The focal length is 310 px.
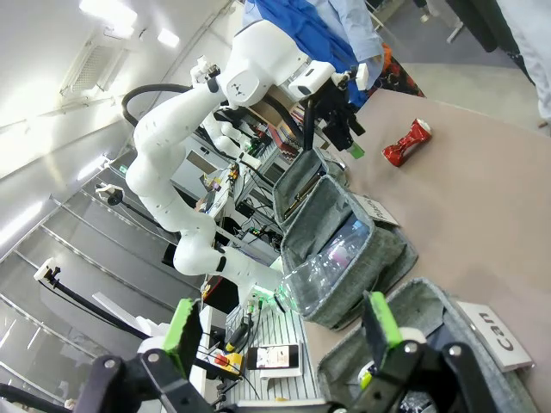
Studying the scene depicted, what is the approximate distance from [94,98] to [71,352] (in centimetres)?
278.0

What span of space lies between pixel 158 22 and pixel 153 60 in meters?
0.784

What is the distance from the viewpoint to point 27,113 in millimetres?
1767

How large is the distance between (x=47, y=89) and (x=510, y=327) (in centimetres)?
282.4

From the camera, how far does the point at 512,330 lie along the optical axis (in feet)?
0.932

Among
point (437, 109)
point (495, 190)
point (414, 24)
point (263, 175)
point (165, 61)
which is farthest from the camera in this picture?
point (165, 61)

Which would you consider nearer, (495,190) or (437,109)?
(495,190)

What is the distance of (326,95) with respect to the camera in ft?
1.825

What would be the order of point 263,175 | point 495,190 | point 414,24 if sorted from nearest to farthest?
point 495,190
point 263,175
point 414,24

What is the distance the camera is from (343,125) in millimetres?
595

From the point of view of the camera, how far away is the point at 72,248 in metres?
3.362

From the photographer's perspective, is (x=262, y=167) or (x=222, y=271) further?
(x=262, y=167)

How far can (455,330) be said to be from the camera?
0.347 metres

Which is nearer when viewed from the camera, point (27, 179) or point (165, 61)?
point (27, 179)

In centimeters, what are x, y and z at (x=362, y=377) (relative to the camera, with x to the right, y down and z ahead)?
(13.4, 25.6, 42.7)

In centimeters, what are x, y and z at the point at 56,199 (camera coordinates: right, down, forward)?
(-300.6, -18.7, 353.5)

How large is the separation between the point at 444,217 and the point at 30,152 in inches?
120.33

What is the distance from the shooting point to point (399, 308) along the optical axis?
40.2cm

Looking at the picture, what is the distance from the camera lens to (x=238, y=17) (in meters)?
4.939

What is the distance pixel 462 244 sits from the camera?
1.407ft

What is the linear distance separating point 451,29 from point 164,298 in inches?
189.74

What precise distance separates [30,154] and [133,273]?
2.298 metres

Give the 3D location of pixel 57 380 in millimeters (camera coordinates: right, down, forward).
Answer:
(-2257, 1734, 2309)
